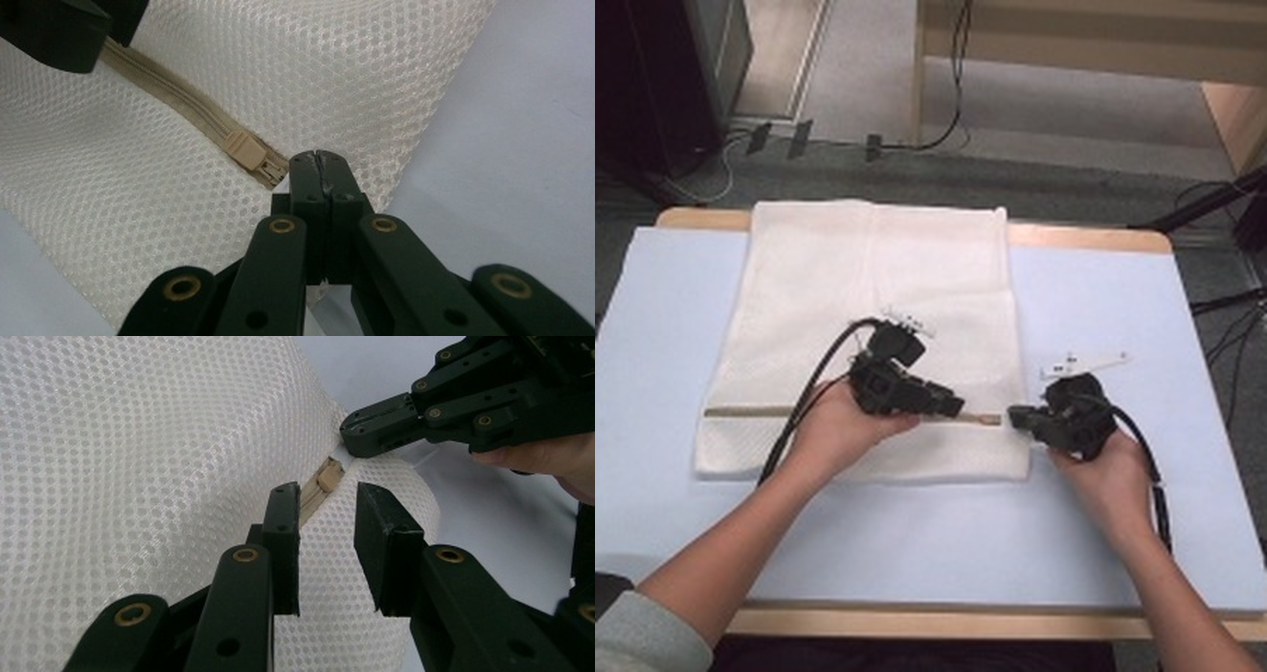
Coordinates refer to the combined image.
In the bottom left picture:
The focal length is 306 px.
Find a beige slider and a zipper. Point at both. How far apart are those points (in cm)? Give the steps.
Beige slider: at (328, 476), depth ~ 16.0 cm
Zipper: at (313, 495), depth ~ 15.7 cm
Offset in the image plane ~ 1.3 cm
Depth offset = 16.0 - 15.7 = 0.3 cm
Distance = sqrt(offset in the image plane**2 + depth offset**2) = sqrt(1.3**2 + 0.3**2) = 1.3 cm
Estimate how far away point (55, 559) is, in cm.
10.5
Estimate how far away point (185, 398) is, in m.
0.14
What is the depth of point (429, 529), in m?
0.17
